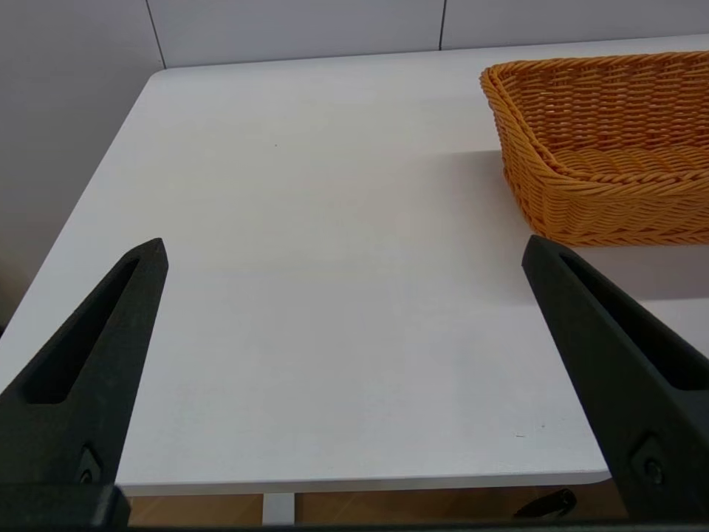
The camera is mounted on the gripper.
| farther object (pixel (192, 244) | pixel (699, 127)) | pixel (699, 127) |
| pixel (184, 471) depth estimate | 26.8 cm |
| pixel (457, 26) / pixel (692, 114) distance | 32.1 cm |
